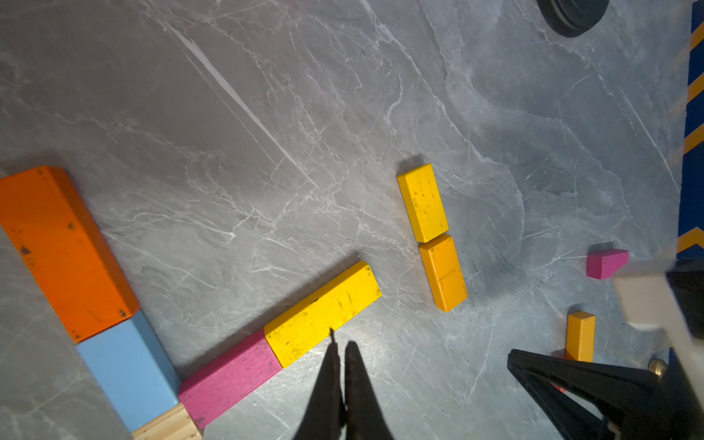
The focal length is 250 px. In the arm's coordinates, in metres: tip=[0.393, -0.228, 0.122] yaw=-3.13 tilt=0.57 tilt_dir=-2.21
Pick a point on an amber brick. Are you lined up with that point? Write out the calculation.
Amber brick: at (444, 272)
Spot straight below the gripper: (296, 281)
Error right in the picture ~ 0.132 m
Error up in the picture ~ -0.002 m
Picture right, in the arm's axes = (cos(yaw), sin(yaw)) = (cos(-3.13), sin(-3.13)) = (-1.000, -0.012)
Picture up, in the arm's axes = (-sin(yaw), cos(yaw)) = (0.012, -1.000)
Move = error right * picture right + error up * picture up = 0.132 * (-1.000, -0.012) + (-0.002) * (0.012, -1.000) = (-0.132, 0.000) m
Goal = tip + move = (0.393, -0.228) + (-0.132, 0.000) = (0.261, -0.228) m
Length of the move = sqrt((-0.132)**2 + 0.000**2) = 0.132 m
Lined up (within 0.02 m)? 0.132 >= 0.02, so no
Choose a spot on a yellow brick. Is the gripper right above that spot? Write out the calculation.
Yellow brick: at (323, 312)
Spot straight below the gripper: (296, 281)
Error right in the picture ~ 0.018 m
Error up in the picture ~ -0.021 m
Picture right, in the arm's axes = (cos(yaw), sin(yaw)) = (cos(-3.13), sin(-3.13)) = (-1.000, -0.012)
Picture up, in the arm's axes = (-sin(yaw), cos(yaw)) = (0.012, -1.000)
Move = error right * picture right + error up * picture up = 0.018 * (-1.000, -0.012) + (-0.021) * (0.012, -1.000) = (-0.018, 0.021) m
Goal = tip + move = (0.393, -0.228) + (-0.018, 0.021) = (0.375, -0.207) m
Length of the move = sqrt((-0.018)**2 + 0.021**2) = 0.028 m
Lined up (within 0.02 m)? 0.028 >= 0.02, so no
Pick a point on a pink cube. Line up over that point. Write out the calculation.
Pink cube: at (605, 263)
Spot straight below the gripper: (296, 281)
Error right in the picture ~ 0.392 m
Error up in the picture ~ -0.015 m, ignoring height (the point only appears above the landing spot because of the viewpoint)
Picture right, in the arm's axes = (cos(yaw), sin(yaw)) = (cos(-3.13), sin(-3.13)) = (-1.000, -0.012)
Picture up, in the arm's axes = (-sin(yaw), cos(yaw)) = (0.012, -1.000)
Move = error right * picture right + error up * picture up = 0.392 * (-1.000, -0.012) + (-0.015) * (0.012, -1.000) = (-0.392, 0.010) m
Goal = tip + move = (0.393, -0.228) + (-0.392, 0.010) = (0.001, -0.218) m
Length of the move = sqrt((-0.392)**2 + 0.010**2) = 0.392 m
Lined up to begin with (within 0.02 m)? 0.392 >= 0.02, so no
